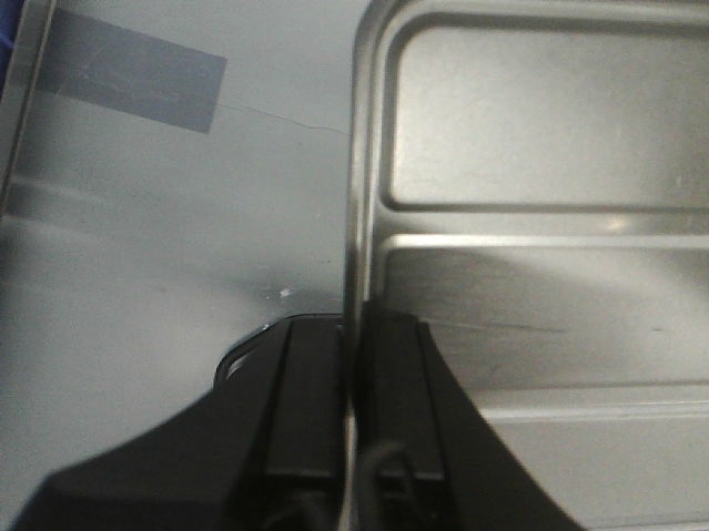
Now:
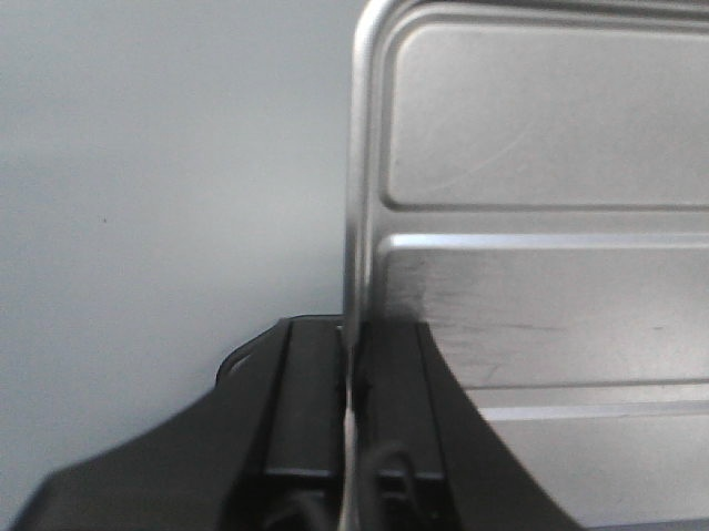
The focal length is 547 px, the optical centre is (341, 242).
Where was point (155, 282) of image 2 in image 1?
[155, 280]
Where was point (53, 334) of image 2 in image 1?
[53, 332]
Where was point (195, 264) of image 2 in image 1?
[195, 263]
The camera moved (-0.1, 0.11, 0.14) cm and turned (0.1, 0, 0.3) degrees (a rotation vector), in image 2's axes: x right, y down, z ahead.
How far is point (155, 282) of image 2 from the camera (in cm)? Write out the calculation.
Same point in image 1: (155, 280)
Lens distortion: small
Without the rotation = (155, 280) rotated by (-0.1, 0, -0.3) degrees = (155, 282)
Shift in x = 155 - 155 = 0 px, too small to triangulate
Depth: about 92.5 cm
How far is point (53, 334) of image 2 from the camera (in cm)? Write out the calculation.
Same point in image 1: (53, 332)
Lens distortion: small
Without the rotation = (53, 332) rotated by (-0.1, 0, -0.3) degrees = (53, 334)
Shift in x = 53 - 53 = 0 px, too small to triangulate
Depth: about 90.9 cm
